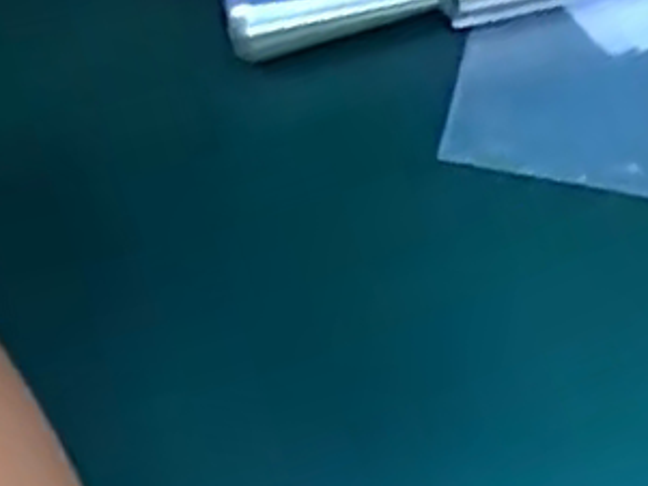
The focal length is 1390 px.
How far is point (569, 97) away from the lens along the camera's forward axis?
380mm

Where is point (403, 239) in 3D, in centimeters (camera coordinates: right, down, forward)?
(2.2, -0.1, 37.8)

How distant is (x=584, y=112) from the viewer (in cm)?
37.6

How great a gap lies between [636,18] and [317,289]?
118mm

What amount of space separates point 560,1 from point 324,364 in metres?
0.121

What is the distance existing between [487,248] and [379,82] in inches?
2.33

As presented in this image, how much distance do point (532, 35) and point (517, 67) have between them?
11 mm

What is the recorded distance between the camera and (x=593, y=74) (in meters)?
0.382

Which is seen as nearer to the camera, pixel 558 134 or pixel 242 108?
pixel 558 134

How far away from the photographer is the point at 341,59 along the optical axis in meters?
0.390

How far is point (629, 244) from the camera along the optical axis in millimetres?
354

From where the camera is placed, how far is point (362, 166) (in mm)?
389

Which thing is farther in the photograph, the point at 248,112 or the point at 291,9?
the point at 248,112

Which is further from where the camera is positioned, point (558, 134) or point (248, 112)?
point (248, 112)

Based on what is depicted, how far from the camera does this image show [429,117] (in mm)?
378

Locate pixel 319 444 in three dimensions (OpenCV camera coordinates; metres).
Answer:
(-0.001, 0.055, 0.383)

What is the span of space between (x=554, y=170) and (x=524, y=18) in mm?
50

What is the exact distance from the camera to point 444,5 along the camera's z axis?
1.247 feet

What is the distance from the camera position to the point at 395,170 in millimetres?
382

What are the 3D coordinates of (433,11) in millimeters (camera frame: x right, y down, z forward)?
(30, -64, 382)

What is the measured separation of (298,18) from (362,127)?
3.7 cm
